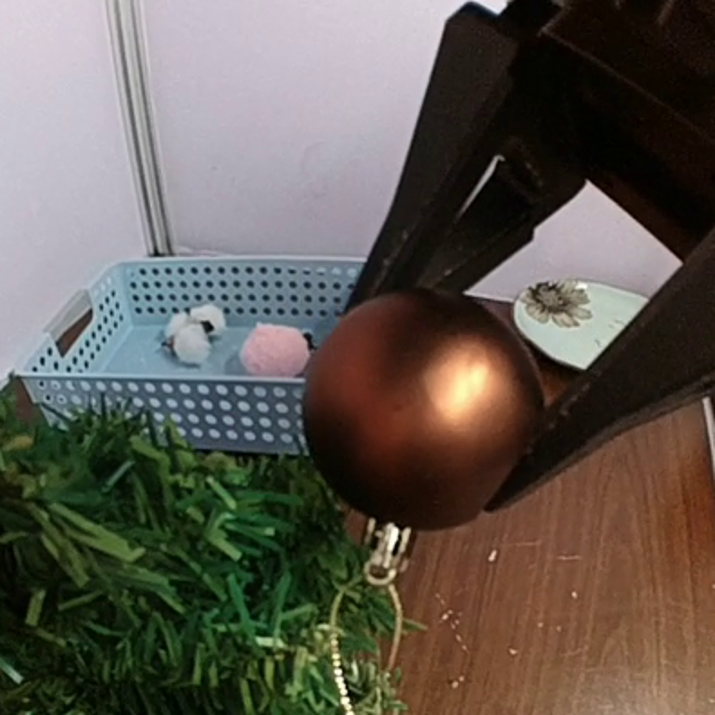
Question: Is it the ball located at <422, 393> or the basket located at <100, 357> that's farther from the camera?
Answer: the basket

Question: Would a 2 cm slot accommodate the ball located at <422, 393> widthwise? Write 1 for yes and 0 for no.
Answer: 0

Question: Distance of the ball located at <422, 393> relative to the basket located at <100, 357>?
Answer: 56 cm

